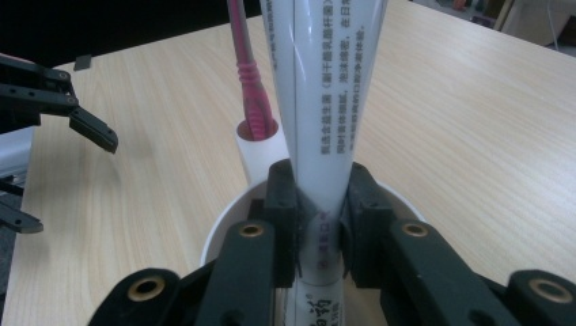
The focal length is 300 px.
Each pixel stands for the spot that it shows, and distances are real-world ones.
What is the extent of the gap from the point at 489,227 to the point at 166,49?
0.445 meters

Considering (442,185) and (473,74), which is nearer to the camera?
(442,185)

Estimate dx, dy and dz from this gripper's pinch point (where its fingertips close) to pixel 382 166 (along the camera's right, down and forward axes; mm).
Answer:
(71, -4, 137)

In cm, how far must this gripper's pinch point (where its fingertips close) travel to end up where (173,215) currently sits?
15.3

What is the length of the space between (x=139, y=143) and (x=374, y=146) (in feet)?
0.734

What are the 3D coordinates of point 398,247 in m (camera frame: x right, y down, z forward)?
(0.024, 0.019, 0.064)

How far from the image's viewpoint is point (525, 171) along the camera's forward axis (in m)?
0.238

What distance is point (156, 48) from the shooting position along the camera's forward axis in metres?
0.436

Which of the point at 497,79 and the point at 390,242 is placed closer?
the point at 390,242

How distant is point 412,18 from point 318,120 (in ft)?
1.596

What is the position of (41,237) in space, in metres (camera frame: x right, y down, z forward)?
(-0.184, 0.056, 0.219)

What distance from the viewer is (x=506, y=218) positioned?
209 millimetres

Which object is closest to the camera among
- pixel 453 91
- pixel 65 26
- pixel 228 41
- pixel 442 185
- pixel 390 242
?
pixel 390 242

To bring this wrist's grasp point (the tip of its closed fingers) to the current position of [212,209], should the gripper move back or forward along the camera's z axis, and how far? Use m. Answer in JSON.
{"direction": "forward", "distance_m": 0.115}

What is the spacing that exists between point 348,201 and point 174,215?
179 mm

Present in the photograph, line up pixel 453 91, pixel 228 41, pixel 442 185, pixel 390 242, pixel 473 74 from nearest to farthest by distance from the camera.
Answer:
pixel 390 242, pixel 442 185, pixel 453 91, pixel 473 74, pixel 228 41

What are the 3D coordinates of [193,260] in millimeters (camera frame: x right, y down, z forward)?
(-63, 66, 199)

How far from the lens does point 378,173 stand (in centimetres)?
24.4

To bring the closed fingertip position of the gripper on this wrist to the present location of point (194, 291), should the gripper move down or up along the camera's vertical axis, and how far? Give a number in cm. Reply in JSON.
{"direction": "down", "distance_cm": 2.1}

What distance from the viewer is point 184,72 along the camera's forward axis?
0.380 meters

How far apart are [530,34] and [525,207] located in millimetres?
1778

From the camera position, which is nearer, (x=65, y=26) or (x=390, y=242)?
(x=390, y=242)

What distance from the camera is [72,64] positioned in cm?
41.8

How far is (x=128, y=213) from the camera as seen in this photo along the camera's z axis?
0.229 meters

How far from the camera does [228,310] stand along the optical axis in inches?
1.85

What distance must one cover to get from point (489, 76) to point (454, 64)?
0.137ft

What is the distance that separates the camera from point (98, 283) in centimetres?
19.2
